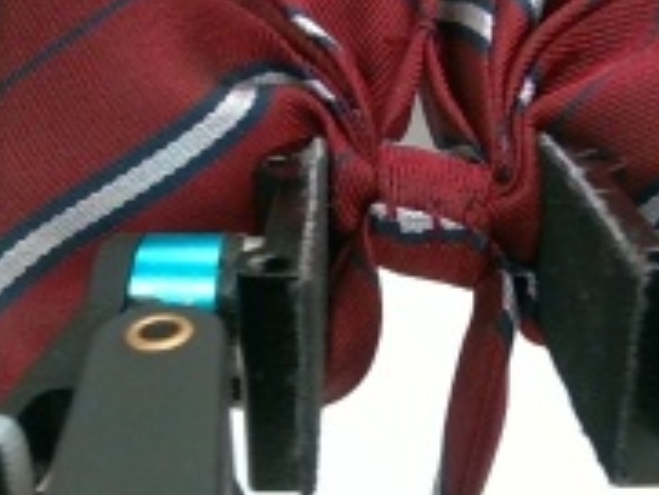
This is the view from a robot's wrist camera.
Query: What's the depth to point <540, 438>? I need it in mm. Reply in plain English.
Result: I'd estimate 270 mm.
Query: distance from camera to point <504, 154>? I need it in mm. Reply in plain English.
Result: 97 mm, roughly.
Query: What's the camera depth reading for point <96, 387>? I need it in mm. Reply in plain English.
Result: Estimated at 62 mm.
Query: I'd like the distance from the camera to point <27, 78>. I need it in mm. Reply in plain English.
Result: The camera is 100 mm from point <27, 78>.
Query: Taking 200 mm as the threshold, is point <118, 180> beyond it from the camera?
Result: no
Query: How far back from the lens is point <354, 333>? I need it in mm. Reply in plain English.
Result: Roughly 103 mm.
Query: For this image, determine the depth of point <591, 300>. I need it in mm. Reply in plain English.
Result: It's about 80 mm away.
Query: what's the real distance point <591, 300> to point <118, 180>
I need it in mm. Reply in plain English.
Result: My estimate is 57 mm.
